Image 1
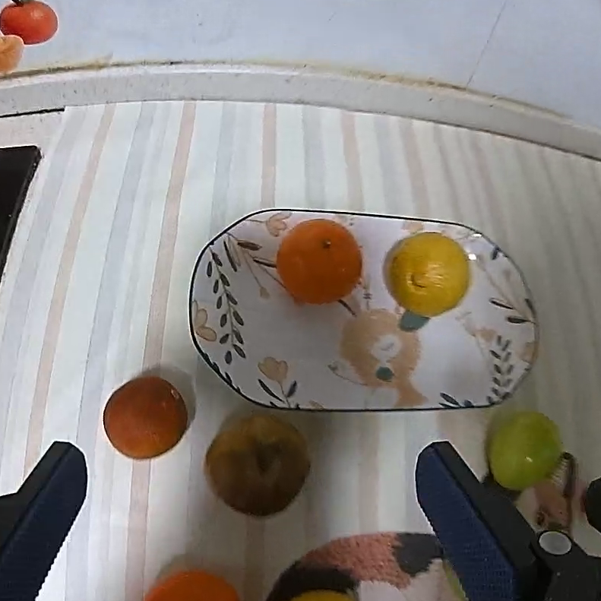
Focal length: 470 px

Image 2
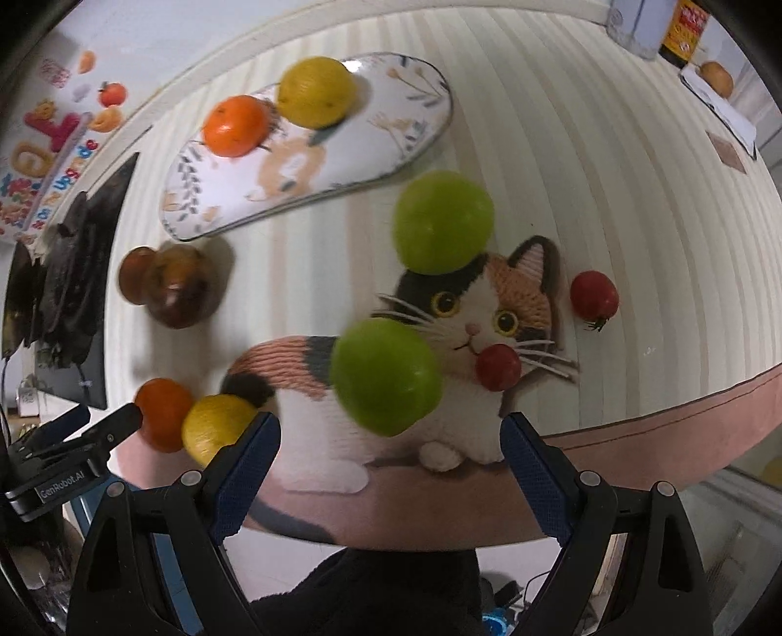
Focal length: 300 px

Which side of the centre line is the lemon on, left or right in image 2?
left

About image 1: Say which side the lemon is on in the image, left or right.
right

